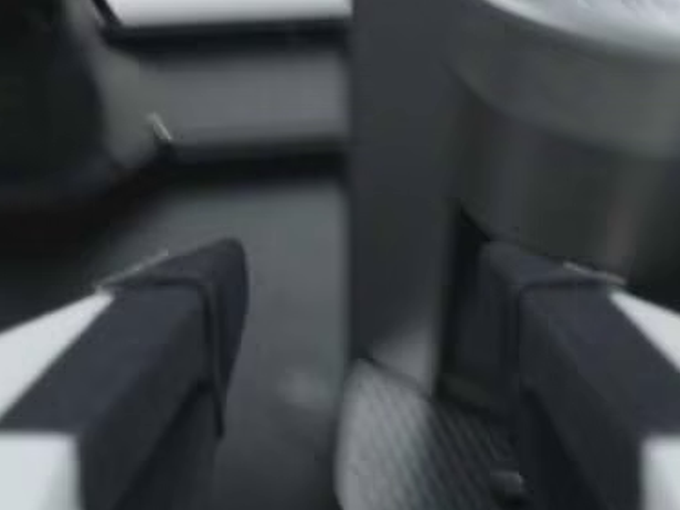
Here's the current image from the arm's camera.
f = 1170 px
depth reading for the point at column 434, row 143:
453 mm
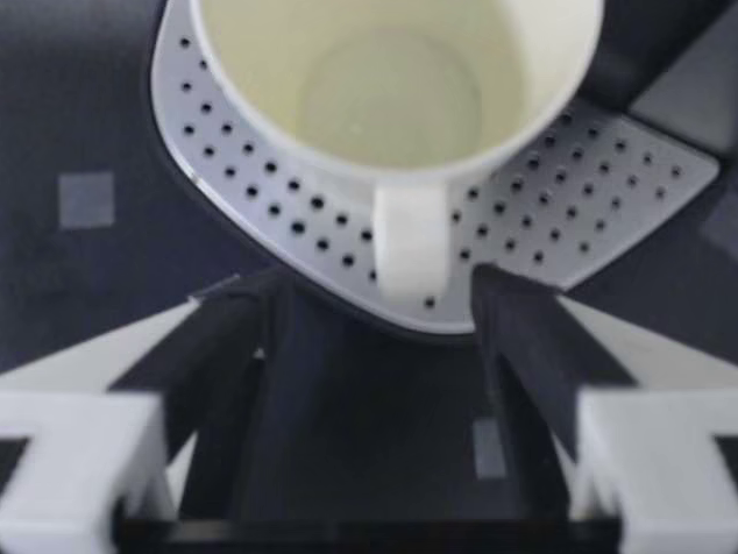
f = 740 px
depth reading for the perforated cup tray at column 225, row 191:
226 mm
